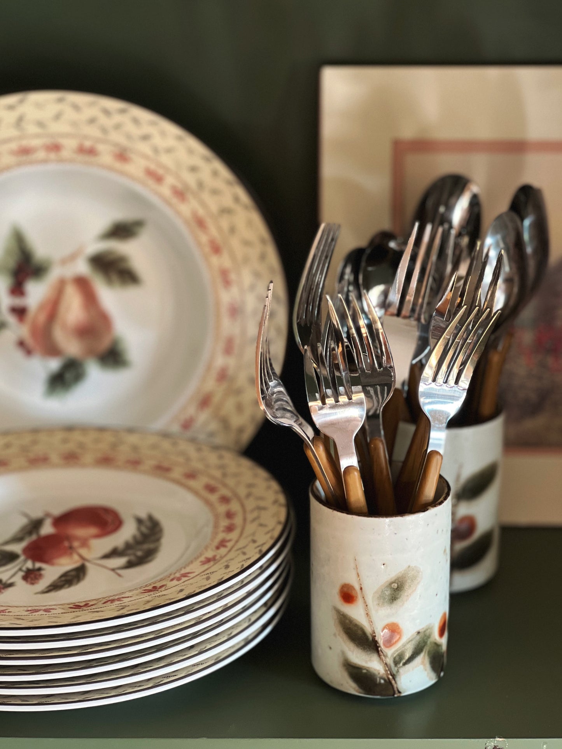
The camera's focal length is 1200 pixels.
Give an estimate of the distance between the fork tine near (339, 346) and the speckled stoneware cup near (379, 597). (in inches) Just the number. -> 5.2
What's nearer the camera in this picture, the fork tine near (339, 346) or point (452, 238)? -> fork tine near (339, 346)
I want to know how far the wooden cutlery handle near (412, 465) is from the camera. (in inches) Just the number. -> 25.6
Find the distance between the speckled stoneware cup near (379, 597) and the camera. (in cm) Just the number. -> 62.5
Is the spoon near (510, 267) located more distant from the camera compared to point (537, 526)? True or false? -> false
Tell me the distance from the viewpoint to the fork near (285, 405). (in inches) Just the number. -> 24.5
